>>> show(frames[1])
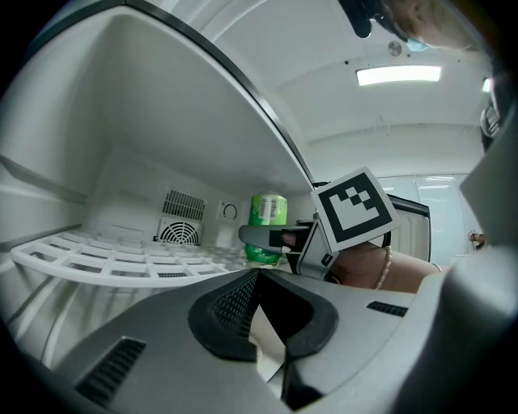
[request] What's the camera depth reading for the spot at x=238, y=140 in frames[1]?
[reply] around 13.1 centimeters
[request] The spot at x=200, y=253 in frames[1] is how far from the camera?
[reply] around 17.7 centimeters
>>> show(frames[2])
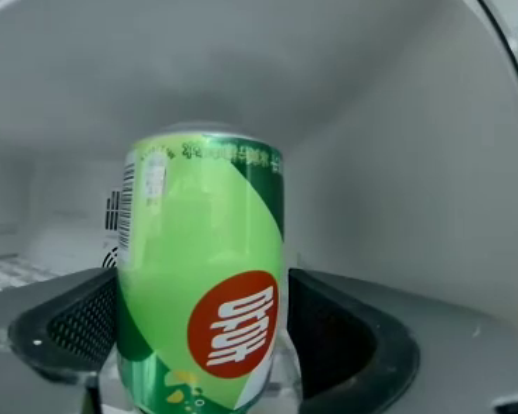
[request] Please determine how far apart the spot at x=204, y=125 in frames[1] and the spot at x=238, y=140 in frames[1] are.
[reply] around 4.1 centimeters
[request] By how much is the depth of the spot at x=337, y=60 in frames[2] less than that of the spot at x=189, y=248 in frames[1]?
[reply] 12.8 centimeters
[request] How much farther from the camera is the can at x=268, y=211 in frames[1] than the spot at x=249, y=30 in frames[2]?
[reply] 12.6 centimeters
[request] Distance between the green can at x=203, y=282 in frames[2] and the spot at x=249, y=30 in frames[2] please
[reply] around 7.8 centimeters
